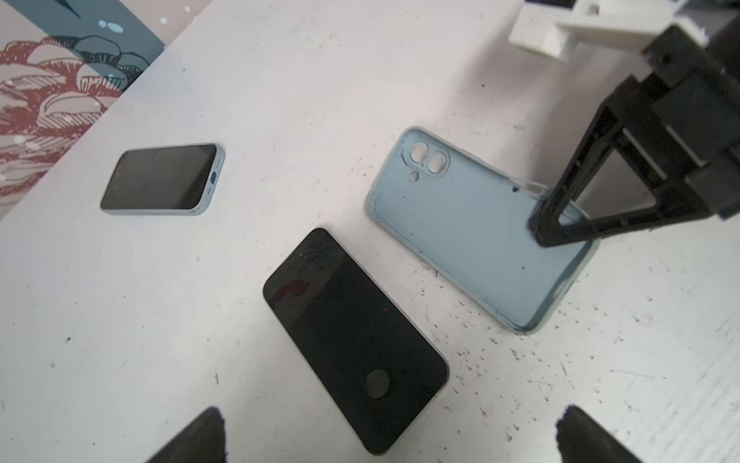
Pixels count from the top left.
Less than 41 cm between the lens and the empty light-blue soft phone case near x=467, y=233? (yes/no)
Yes
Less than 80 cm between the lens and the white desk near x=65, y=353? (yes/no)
Yes
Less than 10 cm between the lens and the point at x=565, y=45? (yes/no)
No
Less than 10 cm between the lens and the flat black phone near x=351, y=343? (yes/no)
No
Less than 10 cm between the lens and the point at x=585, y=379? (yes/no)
No
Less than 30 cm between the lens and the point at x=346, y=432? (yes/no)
Yes
